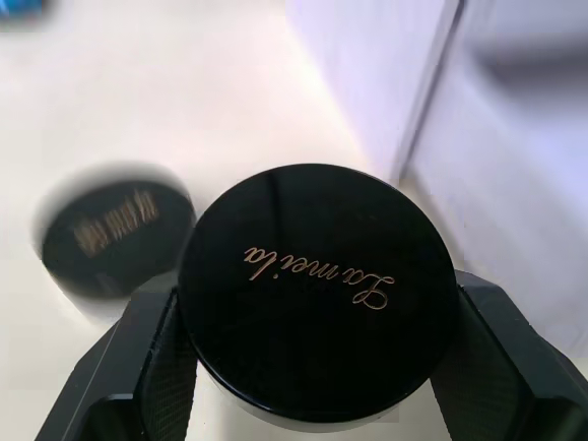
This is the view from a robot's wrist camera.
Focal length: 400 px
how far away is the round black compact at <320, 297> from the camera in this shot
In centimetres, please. 7.2
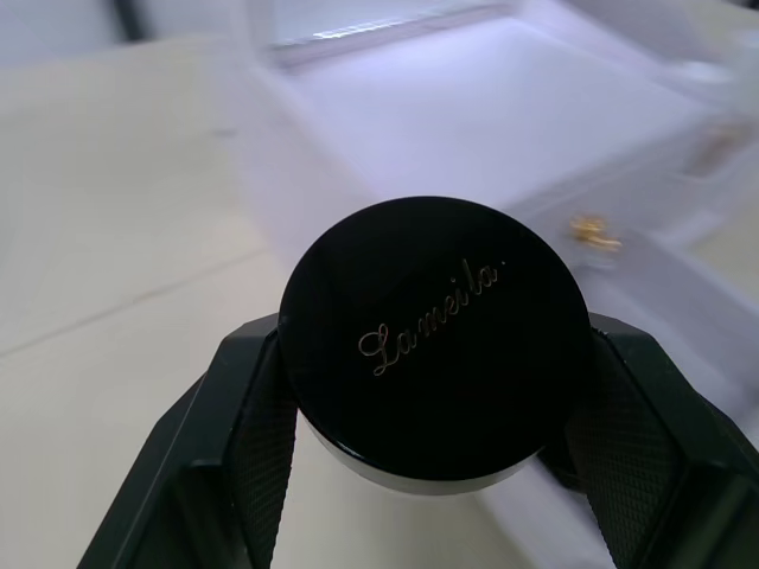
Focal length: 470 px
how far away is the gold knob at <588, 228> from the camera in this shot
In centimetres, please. 17.8
